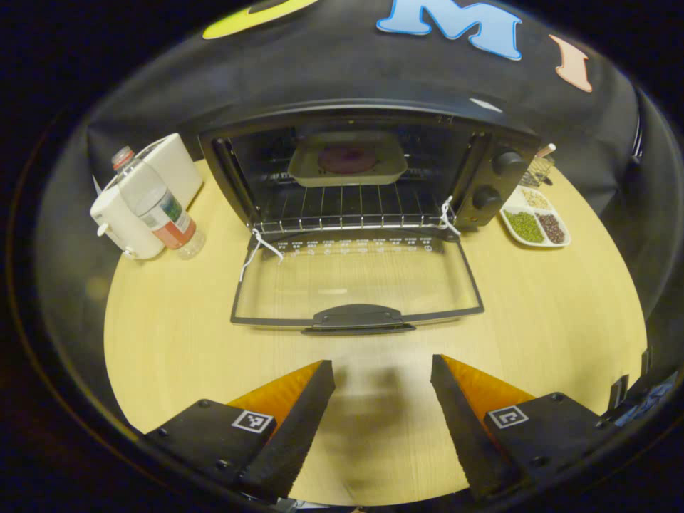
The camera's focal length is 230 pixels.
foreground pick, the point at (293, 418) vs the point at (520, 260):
The point at (293, 418)
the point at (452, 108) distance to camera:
14.2 cm
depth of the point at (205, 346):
24.1 cm
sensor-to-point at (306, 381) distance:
11.5 cm
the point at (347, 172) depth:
29.2 cm
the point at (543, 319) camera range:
21.2 cm
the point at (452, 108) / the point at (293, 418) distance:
26.6 cm
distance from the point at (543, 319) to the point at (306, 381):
31.4 cm
